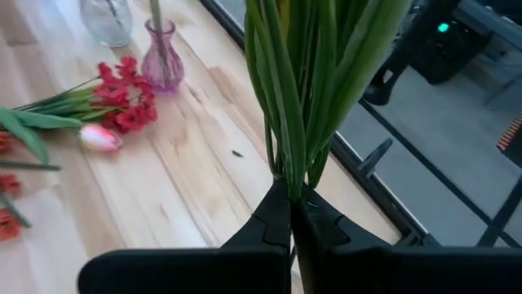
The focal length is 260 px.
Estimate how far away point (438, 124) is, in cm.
207.7
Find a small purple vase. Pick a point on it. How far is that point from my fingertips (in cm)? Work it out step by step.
Where the fingertips would meet: pixel (292, 194), depth ~ 10.9 cm
Small purple vase: pixel (164, 77), depth ~ 39.5 cm
Forward = object depth - fingertip depth = 39.5 - 10.9 = 28.6 cm
Right of the fingertips ~ -16.5 cm
Down from the fingertips ~ -12.8 cm
Total distance = sqrt(forward**2 + right**2 + down**2) = sqrt(28.6**2 + (-16.5)**2 + (-12.8)**2) = 35.4 cm
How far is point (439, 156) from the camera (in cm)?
186.4
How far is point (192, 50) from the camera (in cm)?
50.9
